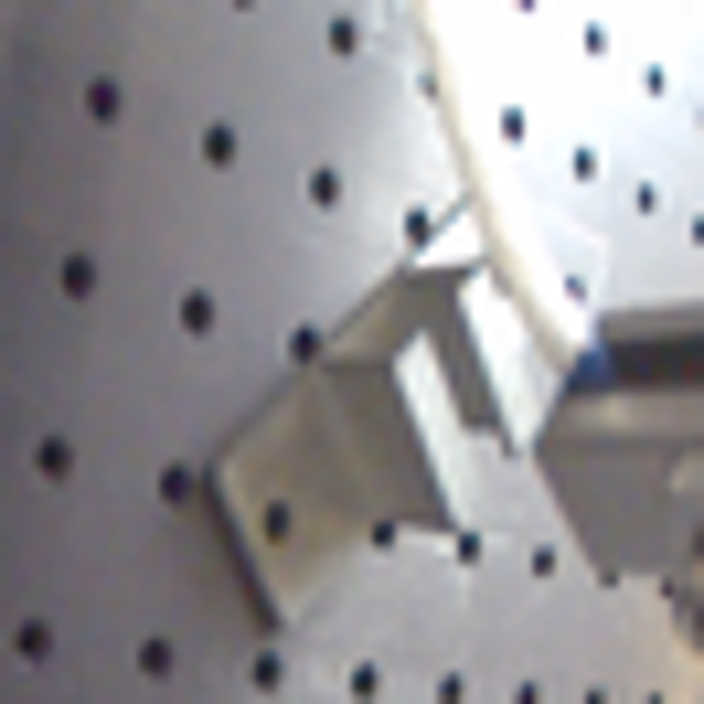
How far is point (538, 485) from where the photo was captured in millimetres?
264

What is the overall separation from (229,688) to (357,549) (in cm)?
3.6

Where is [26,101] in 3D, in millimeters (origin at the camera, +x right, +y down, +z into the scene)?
(-57, -33, 189)

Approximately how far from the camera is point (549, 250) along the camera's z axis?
0.266 m

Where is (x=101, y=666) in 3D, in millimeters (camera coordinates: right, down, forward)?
(-46, 43, 197)

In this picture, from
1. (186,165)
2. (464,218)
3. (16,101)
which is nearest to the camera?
(16,101)

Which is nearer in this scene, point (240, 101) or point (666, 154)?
point (240, 101)

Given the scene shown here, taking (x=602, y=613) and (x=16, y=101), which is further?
(x=602, y=613)

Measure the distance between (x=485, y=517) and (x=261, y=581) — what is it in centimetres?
6.1

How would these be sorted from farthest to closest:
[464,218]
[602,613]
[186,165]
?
1. [602,613]
2. [464,218]
3. [186,165]

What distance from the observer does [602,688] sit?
27.8cm

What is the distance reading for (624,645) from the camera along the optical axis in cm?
28.3

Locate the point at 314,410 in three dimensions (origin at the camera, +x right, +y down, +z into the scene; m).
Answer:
(-0.007, 0.009, 0.220)

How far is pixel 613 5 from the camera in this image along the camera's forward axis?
0.280 metres

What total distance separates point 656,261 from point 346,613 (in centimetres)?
11.7

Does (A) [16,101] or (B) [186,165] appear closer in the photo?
(A) [16,101]

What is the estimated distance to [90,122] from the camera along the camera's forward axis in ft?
0.644

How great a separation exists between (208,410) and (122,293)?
0.079 ft

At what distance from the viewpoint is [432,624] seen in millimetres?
243

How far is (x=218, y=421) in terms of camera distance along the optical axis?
21.2cm

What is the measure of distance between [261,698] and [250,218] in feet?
0.232

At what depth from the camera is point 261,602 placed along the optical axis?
217mm
